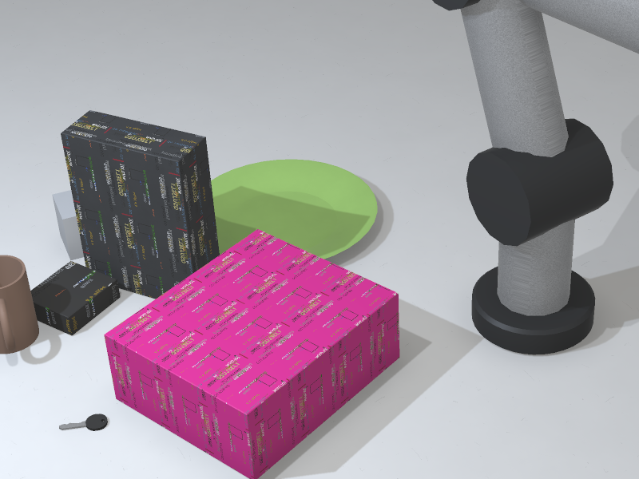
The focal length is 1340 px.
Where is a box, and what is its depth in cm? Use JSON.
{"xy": [140, 200], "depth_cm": 152.1}
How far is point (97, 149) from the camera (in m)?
1.51
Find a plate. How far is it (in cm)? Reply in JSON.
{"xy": [294, 205], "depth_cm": 174.7}
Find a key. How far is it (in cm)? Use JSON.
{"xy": [89, 423], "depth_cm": 142.6}
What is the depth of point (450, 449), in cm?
137.2
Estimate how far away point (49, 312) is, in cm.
155.5
